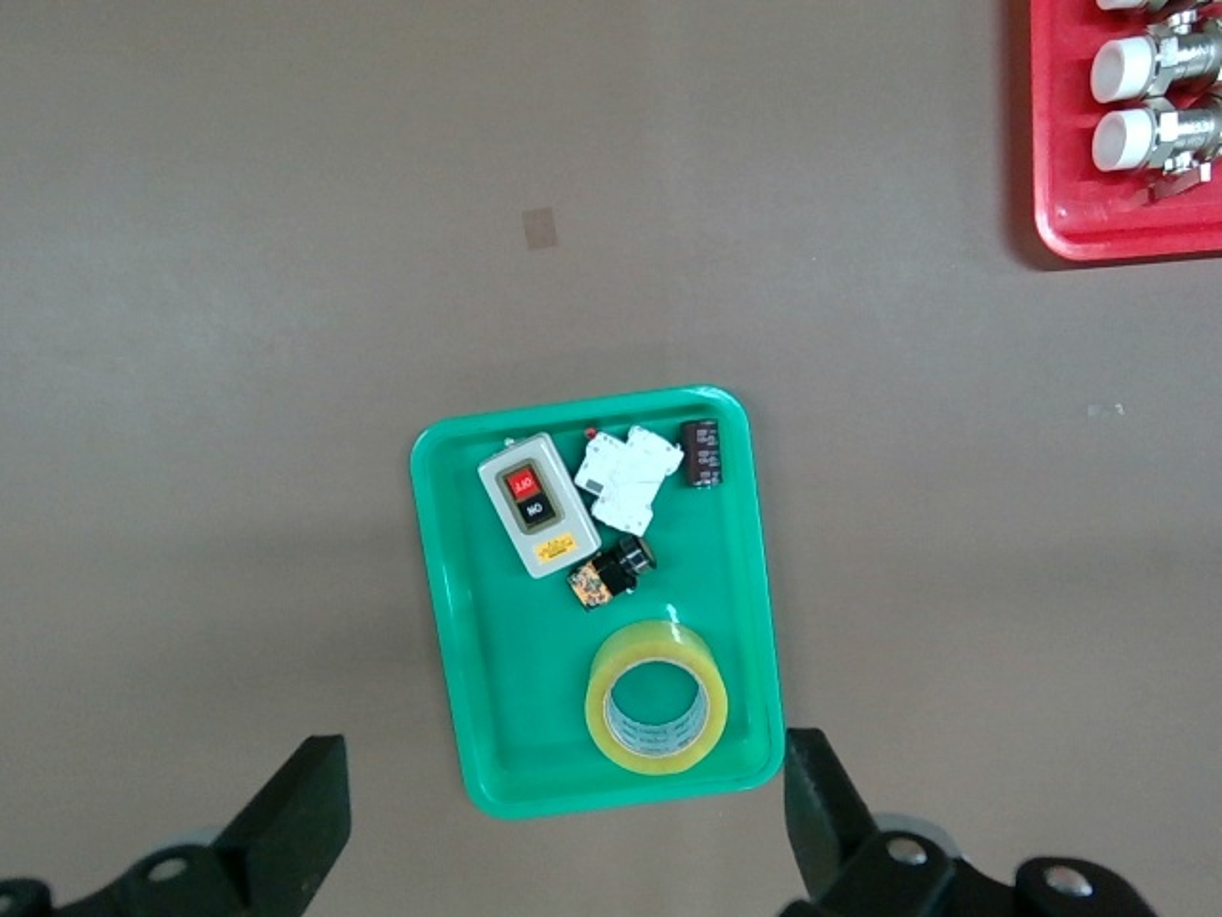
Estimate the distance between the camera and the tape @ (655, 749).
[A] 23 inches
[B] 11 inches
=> [A]
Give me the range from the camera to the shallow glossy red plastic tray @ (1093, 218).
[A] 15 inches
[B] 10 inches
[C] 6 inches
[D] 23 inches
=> [D]
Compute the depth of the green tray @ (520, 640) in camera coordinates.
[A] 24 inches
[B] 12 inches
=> [A]
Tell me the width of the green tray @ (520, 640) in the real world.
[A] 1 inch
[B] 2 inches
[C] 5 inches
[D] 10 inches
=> [D]
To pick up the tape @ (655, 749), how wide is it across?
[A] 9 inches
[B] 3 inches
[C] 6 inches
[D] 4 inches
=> [D]
